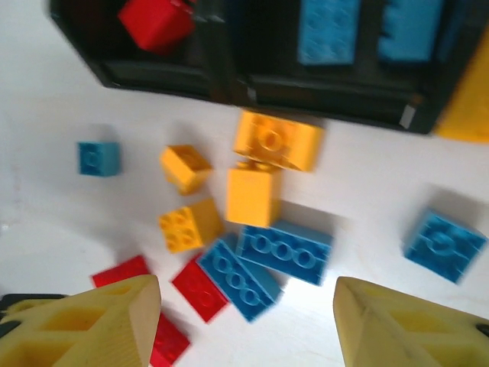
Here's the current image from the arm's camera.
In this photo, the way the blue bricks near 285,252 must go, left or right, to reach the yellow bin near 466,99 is right.
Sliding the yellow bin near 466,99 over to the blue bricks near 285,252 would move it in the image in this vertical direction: down.
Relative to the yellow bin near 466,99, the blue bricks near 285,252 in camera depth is farther.
